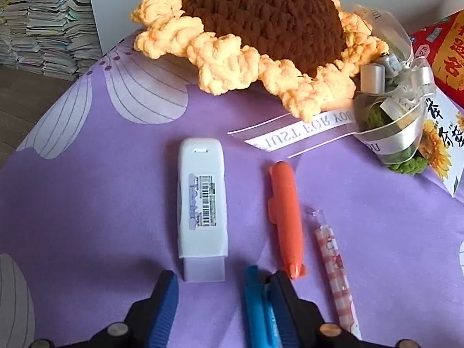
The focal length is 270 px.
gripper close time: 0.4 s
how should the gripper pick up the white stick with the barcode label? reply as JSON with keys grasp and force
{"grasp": "across its narrow width, near the middle", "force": "gentle"}
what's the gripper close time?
0.4 s
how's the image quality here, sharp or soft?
a bit soft, but readable
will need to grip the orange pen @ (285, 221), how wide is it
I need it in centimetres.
1.7
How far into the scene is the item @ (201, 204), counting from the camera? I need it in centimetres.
12.9
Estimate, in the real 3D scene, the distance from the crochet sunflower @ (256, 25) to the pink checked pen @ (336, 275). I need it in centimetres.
15.1
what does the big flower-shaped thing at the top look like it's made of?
chunky, fluffy yarn
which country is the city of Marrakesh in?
Morocco
